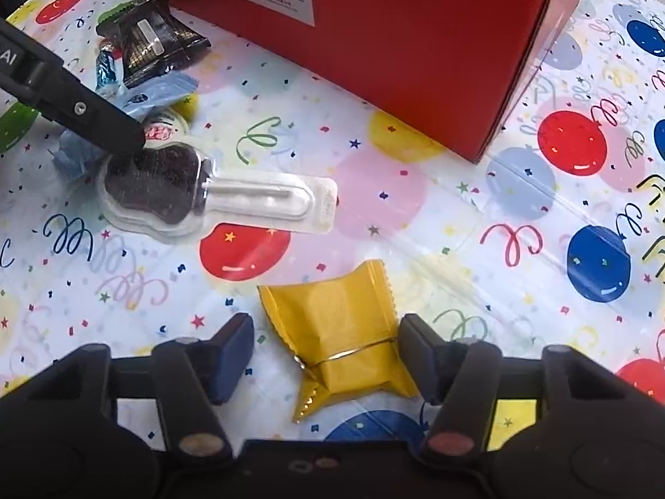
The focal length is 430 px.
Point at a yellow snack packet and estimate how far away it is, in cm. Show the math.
Position in the image: (338, 325)
Edges: (322, 281), (353, 397)
Apparent span = √((353 − 322)² + (397 − 281)²) = 120 px
Real span ≈ 4.5 cm
Distance = focal length × real span ÷ apparent span = 430 × 4.5 ÷ 120 = 16.1 cm
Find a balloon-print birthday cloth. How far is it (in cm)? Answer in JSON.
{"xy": [620, 225], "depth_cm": 18.5}
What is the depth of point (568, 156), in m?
0.205
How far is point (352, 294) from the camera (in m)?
0.156
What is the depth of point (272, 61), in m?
0.237
